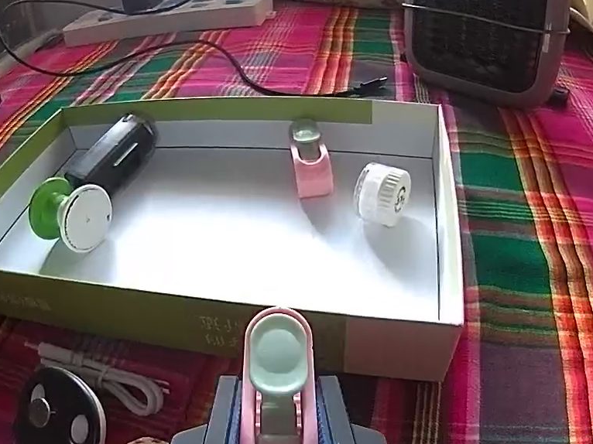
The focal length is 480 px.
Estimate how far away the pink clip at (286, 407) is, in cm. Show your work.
True size ≈ 1.7 cm
Edge pixels: (241, 407), (316, 407)
Size in pixels = 316 − 241 = 75 px
Distance = focal length × true size / size in pixels = 480 × 1.7 / 75 = 10.9 cm
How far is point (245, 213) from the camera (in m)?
0.238
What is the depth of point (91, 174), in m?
0.240
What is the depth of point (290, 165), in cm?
26.0
